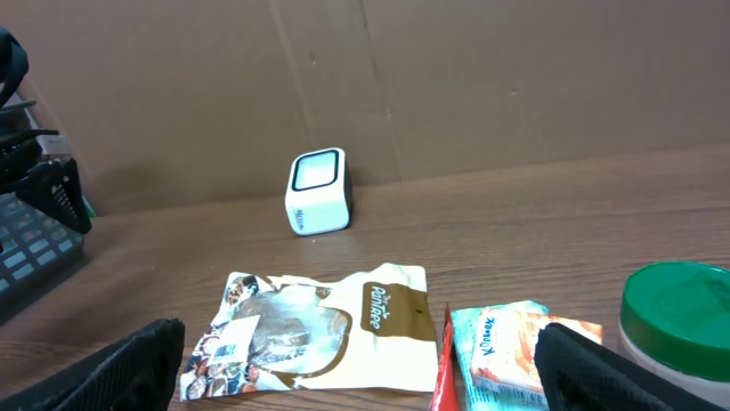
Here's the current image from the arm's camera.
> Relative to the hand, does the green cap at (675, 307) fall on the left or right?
right
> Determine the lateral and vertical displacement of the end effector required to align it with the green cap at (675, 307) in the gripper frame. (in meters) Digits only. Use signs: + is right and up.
0.167, -0.060
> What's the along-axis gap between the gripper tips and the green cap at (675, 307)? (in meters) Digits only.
0.084
